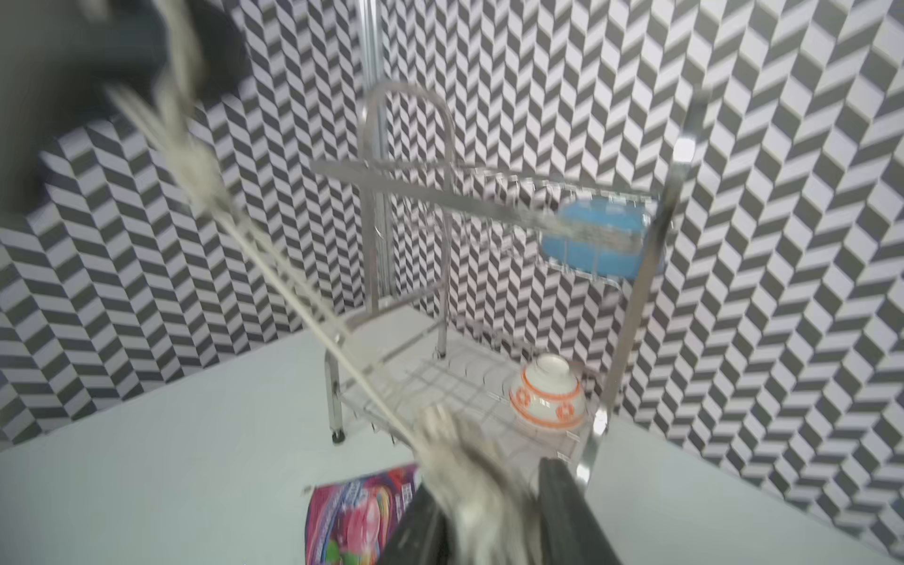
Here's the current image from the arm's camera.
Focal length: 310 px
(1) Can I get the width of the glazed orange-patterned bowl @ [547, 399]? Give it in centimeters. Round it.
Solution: 10 cm.
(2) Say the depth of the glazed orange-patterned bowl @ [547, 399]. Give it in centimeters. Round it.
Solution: 42 cm.
